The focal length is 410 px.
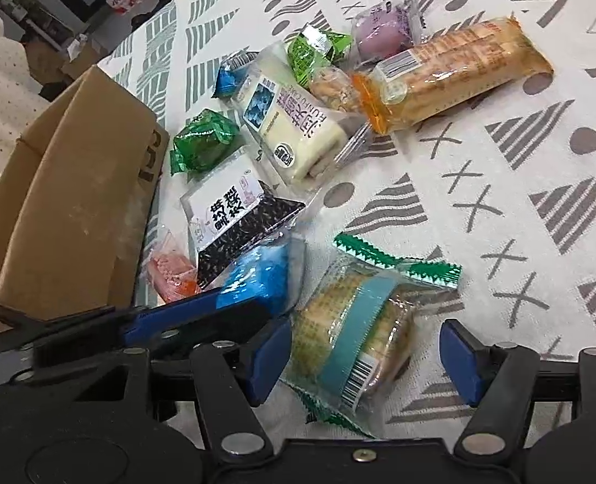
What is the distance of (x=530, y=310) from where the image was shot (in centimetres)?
14.1

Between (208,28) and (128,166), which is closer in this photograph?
(128,166)

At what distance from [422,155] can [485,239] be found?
6.0 centimetres

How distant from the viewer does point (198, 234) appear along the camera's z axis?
0.223 meters

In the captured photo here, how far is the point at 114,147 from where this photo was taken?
0.275m

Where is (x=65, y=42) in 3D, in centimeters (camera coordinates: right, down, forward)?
(-191.2, -151.7, 258.8)

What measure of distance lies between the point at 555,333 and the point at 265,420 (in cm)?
13.5

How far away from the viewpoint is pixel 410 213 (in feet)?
0.621

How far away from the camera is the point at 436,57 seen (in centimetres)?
18.2

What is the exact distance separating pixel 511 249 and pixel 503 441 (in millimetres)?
119

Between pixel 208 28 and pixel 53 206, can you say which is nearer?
pixel 53 206

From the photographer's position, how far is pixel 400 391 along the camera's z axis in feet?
0.516

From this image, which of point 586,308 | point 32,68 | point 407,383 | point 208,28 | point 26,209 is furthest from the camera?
point 32,68

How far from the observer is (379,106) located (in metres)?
0.194

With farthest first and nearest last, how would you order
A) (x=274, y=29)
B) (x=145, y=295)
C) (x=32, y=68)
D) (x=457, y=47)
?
(x=32, y=68), (x=274, y=29), (x=145, y=295), (x=457, y=47)

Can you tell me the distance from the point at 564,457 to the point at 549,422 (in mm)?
91

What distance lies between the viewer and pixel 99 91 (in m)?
0.269

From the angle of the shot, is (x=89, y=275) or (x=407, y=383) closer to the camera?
(x=407, y=383)

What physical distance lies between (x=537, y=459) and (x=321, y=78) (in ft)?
0.720

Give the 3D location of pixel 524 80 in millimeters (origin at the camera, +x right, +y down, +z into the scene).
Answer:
(117, -86, 180)

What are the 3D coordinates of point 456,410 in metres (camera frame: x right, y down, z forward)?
(0.060, 0.067, 0.142)

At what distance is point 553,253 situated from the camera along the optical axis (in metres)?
0.143

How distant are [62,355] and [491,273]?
19.5 centimetres
